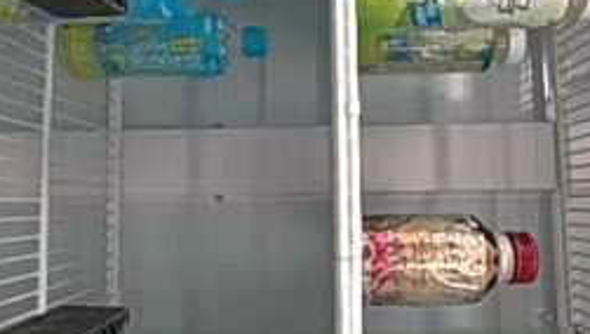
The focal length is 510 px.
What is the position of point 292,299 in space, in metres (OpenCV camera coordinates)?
(-0.003, 0.169, 0.655)

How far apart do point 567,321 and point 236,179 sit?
0.437m

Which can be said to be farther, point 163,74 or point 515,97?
point 515,97

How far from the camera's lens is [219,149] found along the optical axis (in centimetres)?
65.1

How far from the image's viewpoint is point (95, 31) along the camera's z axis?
50.3cm

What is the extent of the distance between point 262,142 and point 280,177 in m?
0.051

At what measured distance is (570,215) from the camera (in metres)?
0.616

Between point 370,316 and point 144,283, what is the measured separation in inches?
11.47

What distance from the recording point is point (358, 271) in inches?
11.92

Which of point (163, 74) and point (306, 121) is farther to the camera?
point (306, 121)

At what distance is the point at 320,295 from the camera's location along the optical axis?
2.141 feet

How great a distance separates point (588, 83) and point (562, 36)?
0.227ft

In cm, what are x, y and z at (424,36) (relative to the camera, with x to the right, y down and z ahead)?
(12.1, -12.3, 47.3)

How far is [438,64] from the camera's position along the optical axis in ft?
1.617

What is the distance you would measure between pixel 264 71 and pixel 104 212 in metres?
0.272

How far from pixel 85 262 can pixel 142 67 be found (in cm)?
26.5

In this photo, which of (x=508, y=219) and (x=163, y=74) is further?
(x=508, y=219)

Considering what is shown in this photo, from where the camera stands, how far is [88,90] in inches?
25.78

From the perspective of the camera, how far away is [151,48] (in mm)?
502

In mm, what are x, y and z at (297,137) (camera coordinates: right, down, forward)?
(3, -37, 645)

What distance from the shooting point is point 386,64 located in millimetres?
493
